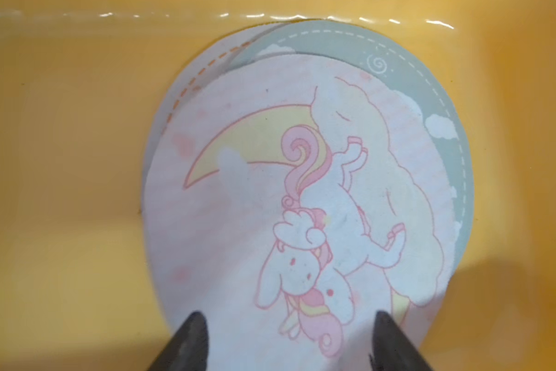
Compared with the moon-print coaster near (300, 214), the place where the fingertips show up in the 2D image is lower.
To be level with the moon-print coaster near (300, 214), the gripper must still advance 0.07 m.
